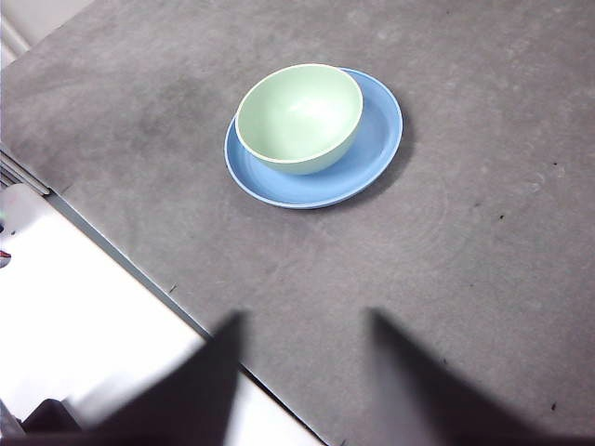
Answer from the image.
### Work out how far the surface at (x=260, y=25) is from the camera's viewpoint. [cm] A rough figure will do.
about 62 centimeters

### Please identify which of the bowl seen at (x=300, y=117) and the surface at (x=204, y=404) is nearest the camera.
the surface at (x=204, y=404)

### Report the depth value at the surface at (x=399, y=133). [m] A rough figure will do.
about 0.44 meters

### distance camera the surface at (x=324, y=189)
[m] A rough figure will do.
about 0.44 meters

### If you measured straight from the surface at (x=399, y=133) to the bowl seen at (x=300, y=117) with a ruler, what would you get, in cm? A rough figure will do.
about 12 centimeters

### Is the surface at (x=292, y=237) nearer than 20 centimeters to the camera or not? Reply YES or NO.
NO

